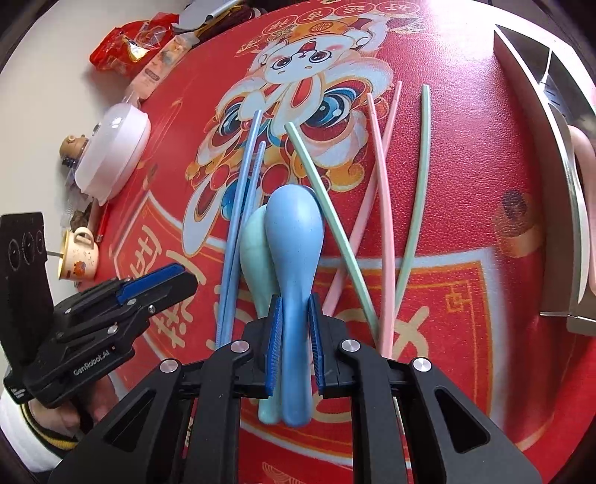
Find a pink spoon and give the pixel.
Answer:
[585, 160]

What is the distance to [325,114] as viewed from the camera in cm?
16.7

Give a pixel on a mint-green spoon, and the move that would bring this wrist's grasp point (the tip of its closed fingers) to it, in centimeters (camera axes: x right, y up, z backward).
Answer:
(253, 246), offset (-2.5, 3.8, -1.0)

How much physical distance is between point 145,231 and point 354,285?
0.859 ft

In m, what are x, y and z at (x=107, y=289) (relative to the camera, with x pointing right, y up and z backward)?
(-0.145, -0.032, -0.134)

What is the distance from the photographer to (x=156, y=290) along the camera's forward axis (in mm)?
132

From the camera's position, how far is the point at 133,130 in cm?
29.4

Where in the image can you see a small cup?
(80,257)

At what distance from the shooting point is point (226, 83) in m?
0.265

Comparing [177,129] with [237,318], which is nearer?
[237,318]

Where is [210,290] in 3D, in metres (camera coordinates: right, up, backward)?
(-0.067, -0.034, -0.175)

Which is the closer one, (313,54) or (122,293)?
(122,293)

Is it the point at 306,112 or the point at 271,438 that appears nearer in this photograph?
the point at 271,438

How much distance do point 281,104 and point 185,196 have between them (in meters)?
0.138

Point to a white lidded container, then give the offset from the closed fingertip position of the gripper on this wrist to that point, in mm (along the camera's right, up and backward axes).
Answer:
[112, 156], offset (-310, 192, -149)

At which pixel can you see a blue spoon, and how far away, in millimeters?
(294,238), 124 millimeters

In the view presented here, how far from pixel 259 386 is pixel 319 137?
16.7 cm

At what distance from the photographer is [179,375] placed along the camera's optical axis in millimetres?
63

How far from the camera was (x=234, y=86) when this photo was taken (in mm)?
249

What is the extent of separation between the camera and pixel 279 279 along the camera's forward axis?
4.98 inches

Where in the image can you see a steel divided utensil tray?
[566,179]

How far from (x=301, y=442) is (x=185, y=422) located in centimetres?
10.0

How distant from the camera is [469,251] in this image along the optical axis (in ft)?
0.333
